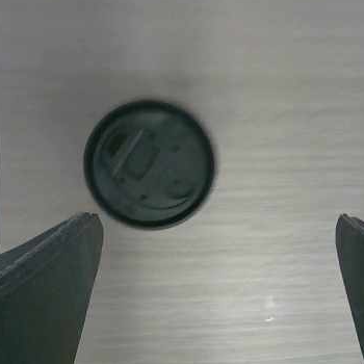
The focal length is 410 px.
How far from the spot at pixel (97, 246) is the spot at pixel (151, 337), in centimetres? Around 26.4 cm, point to point.
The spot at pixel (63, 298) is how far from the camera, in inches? The depth is 4.7 in.
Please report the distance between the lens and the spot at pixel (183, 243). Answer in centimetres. Depth: 37.7 cm.
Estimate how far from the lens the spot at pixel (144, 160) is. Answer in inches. Depth: 10.5 in.
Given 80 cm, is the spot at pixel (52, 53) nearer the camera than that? Yes
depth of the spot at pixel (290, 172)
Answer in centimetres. It's roughly 37.1 cm from the lens.
